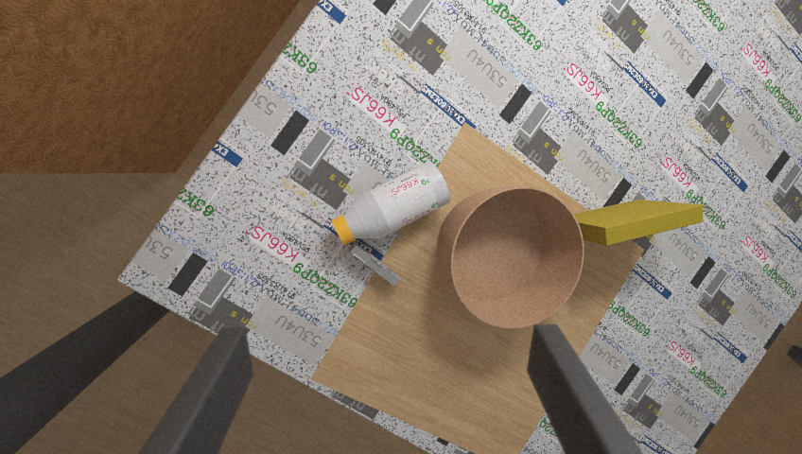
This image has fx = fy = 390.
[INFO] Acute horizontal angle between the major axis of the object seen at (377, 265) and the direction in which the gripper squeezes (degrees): 40
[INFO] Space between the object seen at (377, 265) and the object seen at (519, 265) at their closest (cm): 4.7
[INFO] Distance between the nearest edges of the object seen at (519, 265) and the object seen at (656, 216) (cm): 1.7
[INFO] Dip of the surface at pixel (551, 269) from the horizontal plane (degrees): 83
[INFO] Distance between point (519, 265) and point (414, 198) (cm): 17.4
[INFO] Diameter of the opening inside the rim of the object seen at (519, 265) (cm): 14.6
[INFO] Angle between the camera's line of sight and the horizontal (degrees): 76
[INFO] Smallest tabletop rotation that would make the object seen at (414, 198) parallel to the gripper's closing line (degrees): 25
